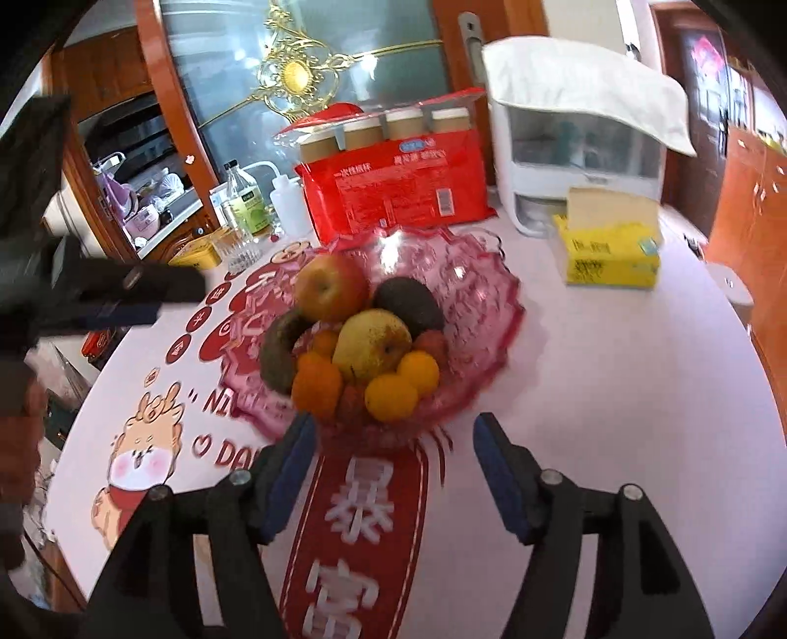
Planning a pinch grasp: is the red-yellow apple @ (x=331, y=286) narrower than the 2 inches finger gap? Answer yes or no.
no
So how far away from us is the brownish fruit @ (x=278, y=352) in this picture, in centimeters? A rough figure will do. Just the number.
25
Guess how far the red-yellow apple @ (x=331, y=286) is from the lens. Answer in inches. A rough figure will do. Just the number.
10
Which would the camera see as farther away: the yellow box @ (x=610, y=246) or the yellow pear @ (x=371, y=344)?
yellow box
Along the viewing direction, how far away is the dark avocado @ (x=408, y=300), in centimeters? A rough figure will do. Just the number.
27
